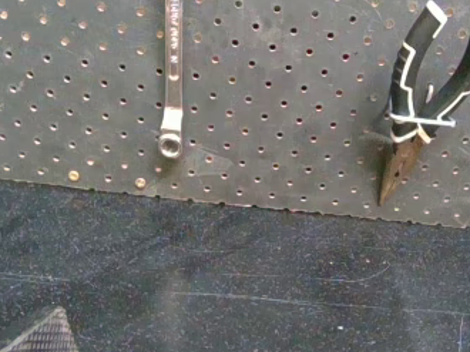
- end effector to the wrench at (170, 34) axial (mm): 241
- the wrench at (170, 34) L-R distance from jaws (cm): 9.3 left
